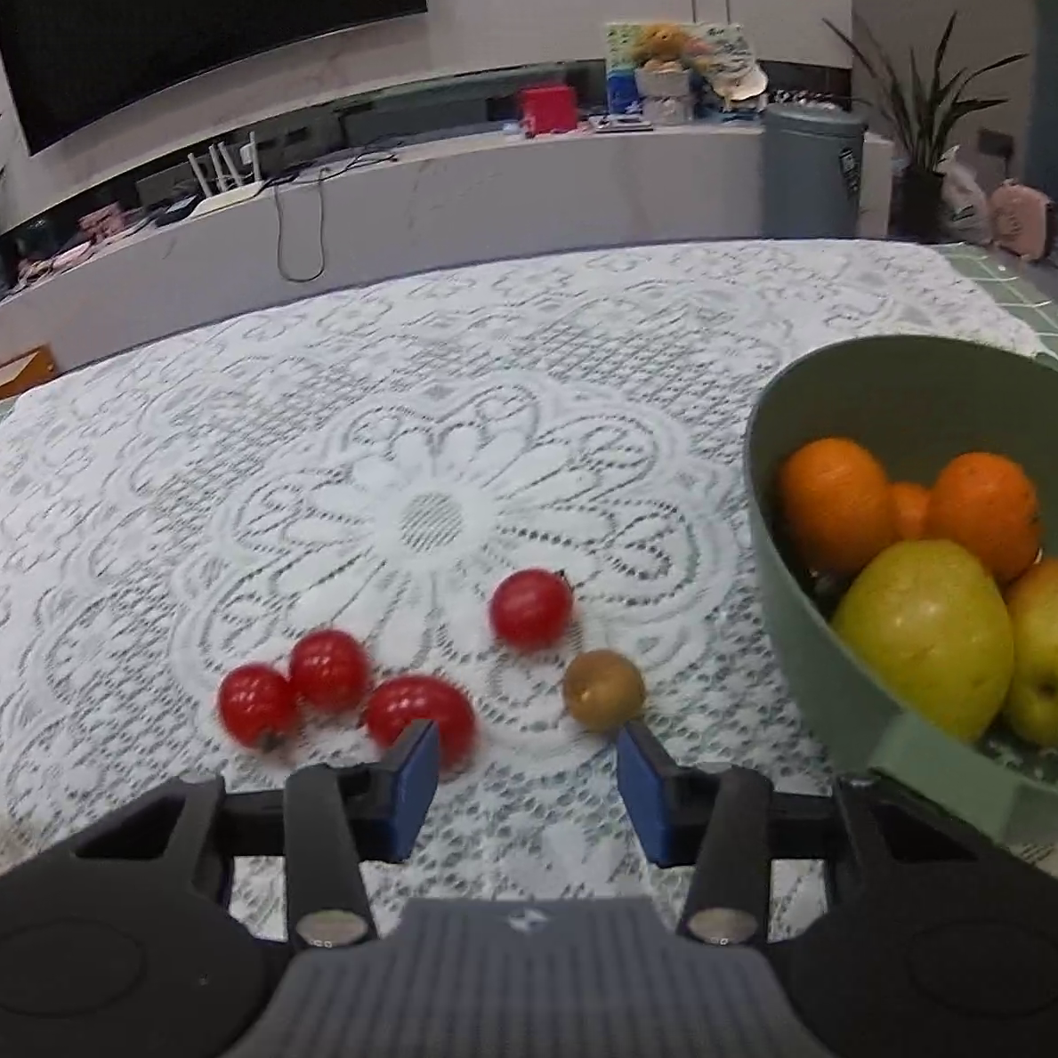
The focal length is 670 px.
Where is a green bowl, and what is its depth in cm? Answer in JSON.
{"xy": [922, 402], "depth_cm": 22.7}
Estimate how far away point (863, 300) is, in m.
0.416
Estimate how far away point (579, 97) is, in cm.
151.3
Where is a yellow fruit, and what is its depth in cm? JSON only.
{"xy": [927, 618], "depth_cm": 15.9}
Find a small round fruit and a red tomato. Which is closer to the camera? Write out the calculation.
Small round fruit: pixel (606, 691), depth ≈ 20.4 cm
Red tomato: pixel (531, 607), depth ≈ 23.2 cm
Depths: 20.4 < 23.2
Closer to the camera: small round fruit
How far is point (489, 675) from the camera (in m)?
0.239
